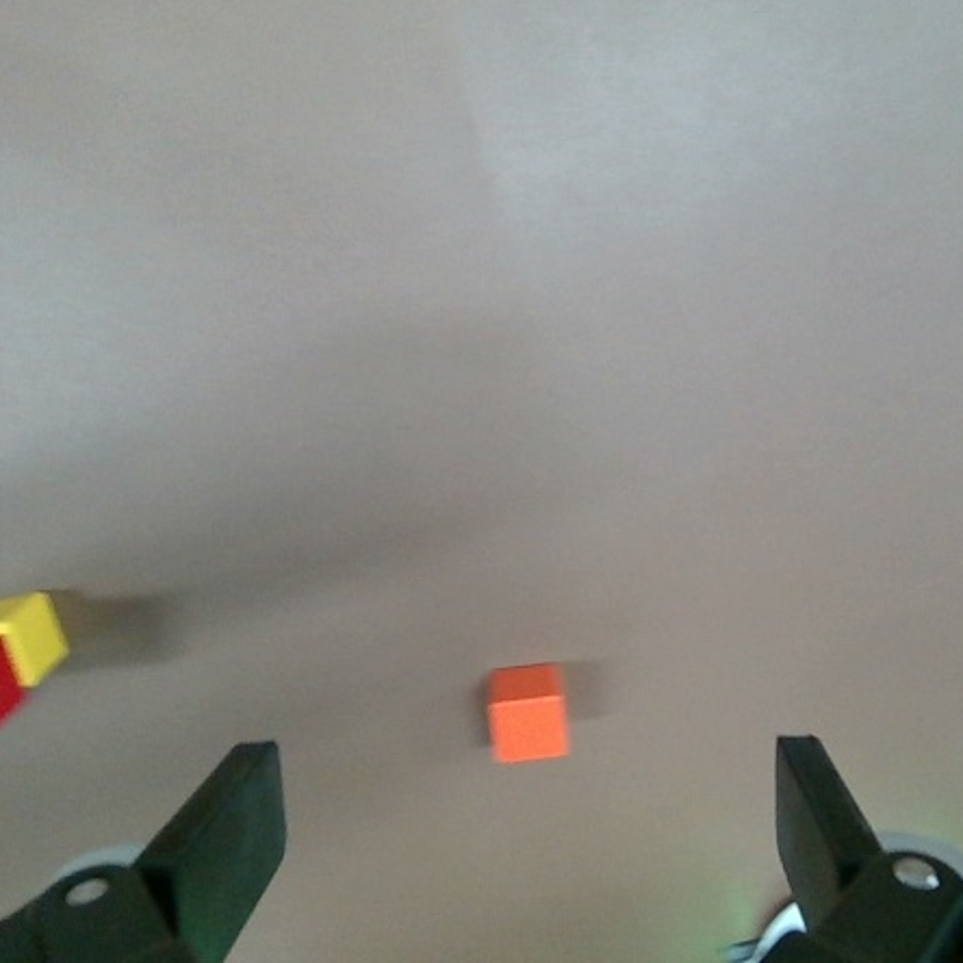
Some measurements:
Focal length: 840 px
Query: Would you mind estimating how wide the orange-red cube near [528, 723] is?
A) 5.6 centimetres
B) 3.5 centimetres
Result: A) 5.6 centimetres
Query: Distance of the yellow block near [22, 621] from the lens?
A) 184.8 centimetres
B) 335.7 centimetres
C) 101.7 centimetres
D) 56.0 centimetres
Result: D) 56.0 centimetres
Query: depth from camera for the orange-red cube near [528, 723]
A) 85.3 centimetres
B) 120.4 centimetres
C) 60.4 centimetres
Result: C) 60.4 centimetres
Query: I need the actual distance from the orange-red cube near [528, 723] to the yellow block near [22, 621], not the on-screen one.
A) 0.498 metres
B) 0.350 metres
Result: B) 0.350 metres
